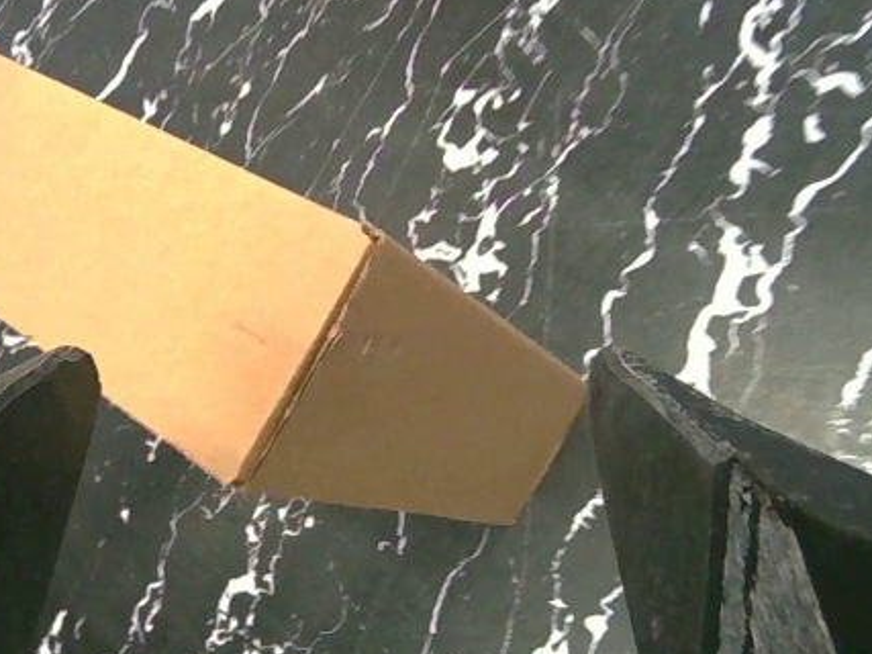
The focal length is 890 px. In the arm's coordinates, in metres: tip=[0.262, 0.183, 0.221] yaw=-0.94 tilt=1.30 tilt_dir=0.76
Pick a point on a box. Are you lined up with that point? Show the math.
Box: pixel (295, 350)
Where the gripper would land if it went straight down: (605, 507)
Offset right in the picture ≈ -0.024 m
Offset up in the picture ≈ 0.014 m
Picture right, in the arm's axes = (cos(yaw), sin(yaw)) = (cos(-0.94), sin(-0.94)) = (0.590, -0.808)
Picture up, in the arm's axes = (-sin(yaw), cos(yaw)) = (0.808, 0.590)
Move = offset right × picture right + offset up × picture up = -0.024 × (0.590, -0.808) + 0.014 × (0.808, 0.590) = (-0.003, 0.028) m
Target = tip + move = (0.262, 0.183) + (-0.003, 0.028) = (0.259, 0.211) m
Length of the move = √((-0.003)² + 0.028²) = 0.028 m
Lined up (within 0.02 m)? 0.028 ≥ 0.02, so no
